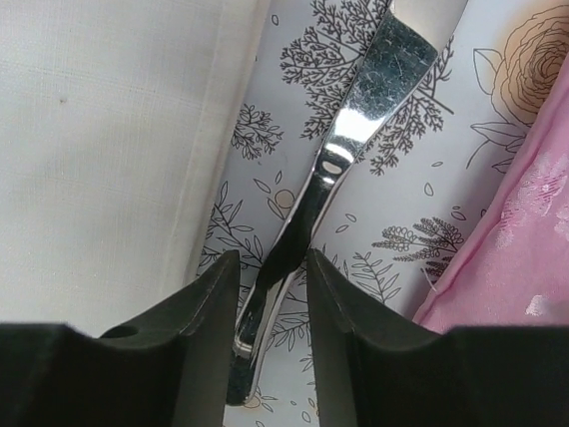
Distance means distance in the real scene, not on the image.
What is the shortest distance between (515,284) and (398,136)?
0.213 ft

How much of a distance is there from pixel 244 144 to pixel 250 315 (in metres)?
0.07

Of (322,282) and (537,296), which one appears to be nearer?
(322,282)

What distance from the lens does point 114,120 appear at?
0.434ft

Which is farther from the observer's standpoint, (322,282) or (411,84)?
(411,84)

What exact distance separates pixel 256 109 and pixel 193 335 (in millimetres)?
85

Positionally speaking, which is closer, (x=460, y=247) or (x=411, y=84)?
(x=411, y=84)

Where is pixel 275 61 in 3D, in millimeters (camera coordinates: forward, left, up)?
(128, 3, 50)

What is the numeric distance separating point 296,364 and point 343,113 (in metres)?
0.11

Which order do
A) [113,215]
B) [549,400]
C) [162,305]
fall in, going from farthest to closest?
[113,215]
[162,305]
[549,400]

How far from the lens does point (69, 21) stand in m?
0.12

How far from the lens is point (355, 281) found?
15.7 cm

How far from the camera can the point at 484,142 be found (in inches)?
5.43

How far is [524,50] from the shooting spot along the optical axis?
12.8 centimetres

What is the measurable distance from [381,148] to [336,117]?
2.0 centimetres

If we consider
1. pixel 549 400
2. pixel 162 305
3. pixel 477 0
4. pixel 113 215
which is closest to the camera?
pixel 549 400

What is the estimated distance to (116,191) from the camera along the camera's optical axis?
14.1 centimetres

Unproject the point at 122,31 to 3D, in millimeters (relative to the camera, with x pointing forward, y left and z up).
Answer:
(123, 52, 59)

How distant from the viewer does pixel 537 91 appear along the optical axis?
132 millimetres

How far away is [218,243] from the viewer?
0.493ft

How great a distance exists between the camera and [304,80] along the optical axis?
0.427 feet

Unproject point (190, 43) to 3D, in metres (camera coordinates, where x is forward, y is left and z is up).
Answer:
(0.125, 0.031, 0.055)

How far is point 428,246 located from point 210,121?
3.70 inches
